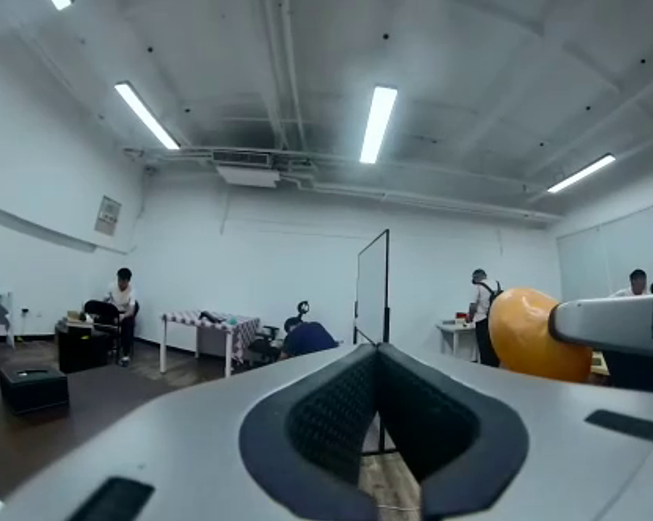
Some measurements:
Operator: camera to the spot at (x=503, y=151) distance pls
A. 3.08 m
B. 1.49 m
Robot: A. 3.08 m
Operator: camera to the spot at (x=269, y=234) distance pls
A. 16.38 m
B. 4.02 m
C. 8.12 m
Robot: B. 4.02 m
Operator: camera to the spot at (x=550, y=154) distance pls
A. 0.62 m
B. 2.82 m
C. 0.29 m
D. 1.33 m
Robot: B. 2.82 m
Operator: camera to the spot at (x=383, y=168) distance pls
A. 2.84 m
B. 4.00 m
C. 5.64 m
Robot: B. 4.00 m
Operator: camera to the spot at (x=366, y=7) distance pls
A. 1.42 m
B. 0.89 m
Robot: A. 1.42 m
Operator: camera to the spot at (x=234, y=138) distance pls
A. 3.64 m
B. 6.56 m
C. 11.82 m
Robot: A. 3.64 m
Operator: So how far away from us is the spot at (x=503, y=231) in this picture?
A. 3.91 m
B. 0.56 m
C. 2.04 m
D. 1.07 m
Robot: A. 3.91 m
